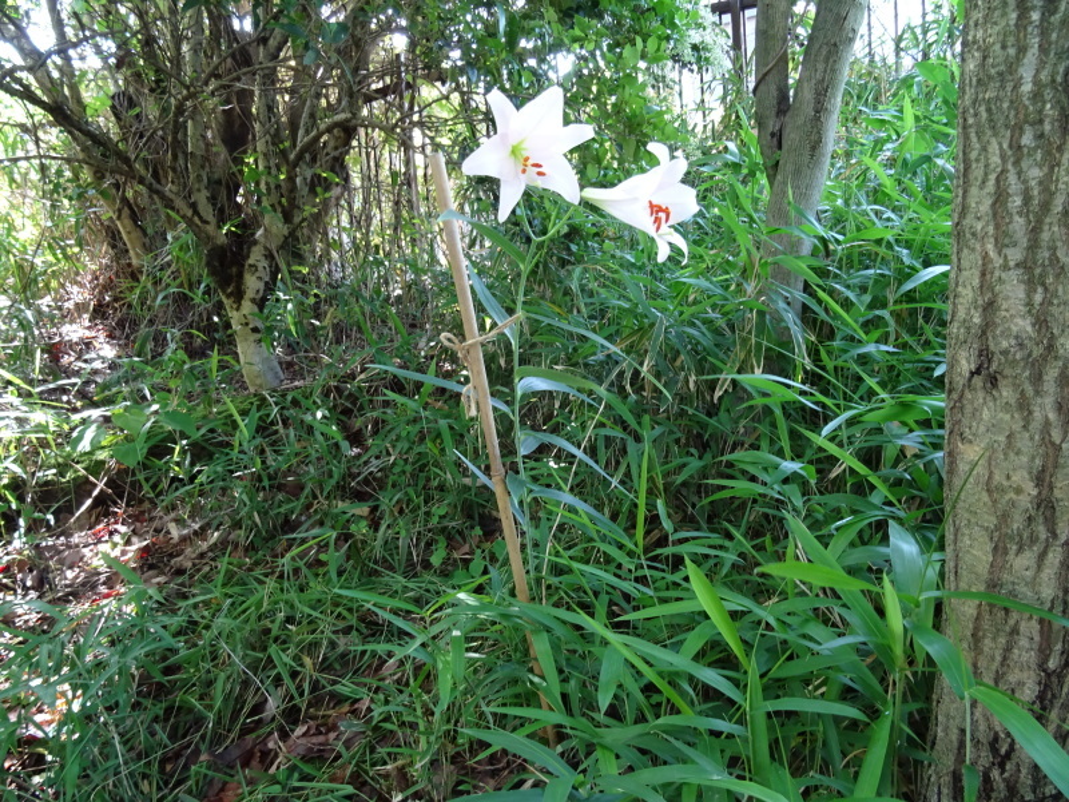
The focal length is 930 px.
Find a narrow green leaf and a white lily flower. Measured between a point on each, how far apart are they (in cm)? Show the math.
Narrow green leaf: at (817, 575), depth ≈ 97.3 cm
White lily flower: at (528, 149), depth ≈ 101.0 cm
Gap in the image plane ≈ 55.0 cm
Depth gap = 101.0 - 97.3 = 3.7 cm
Distance = sqrt(gap in the image plane^2 + depth gap^2) = sqrt(55.0^2 + 3.7^2) = 55.1 cm
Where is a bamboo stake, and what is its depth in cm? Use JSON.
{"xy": [483, 397], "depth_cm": 114.3}
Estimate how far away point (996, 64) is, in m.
0.896
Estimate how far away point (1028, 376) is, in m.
0.927
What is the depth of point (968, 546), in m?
0.999
